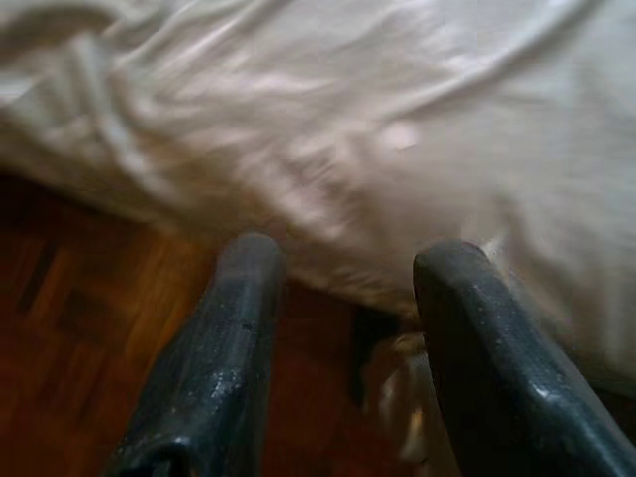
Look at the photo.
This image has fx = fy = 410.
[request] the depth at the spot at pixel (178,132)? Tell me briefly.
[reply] 27.6 centimetres or so.
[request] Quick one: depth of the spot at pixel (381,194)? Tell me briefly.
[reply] Maybe 26.9 centimetres.
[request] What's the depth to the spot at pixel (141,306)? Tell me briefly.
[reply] It's roughly 75.5 centimetres from the lens.
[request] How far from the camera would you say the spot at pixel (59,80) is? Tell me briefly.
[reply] It's about 27.7 centimetres away.
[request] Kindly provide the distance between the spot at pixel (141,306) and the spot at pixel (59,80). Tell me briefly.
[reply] Around 55.7 centimetres.
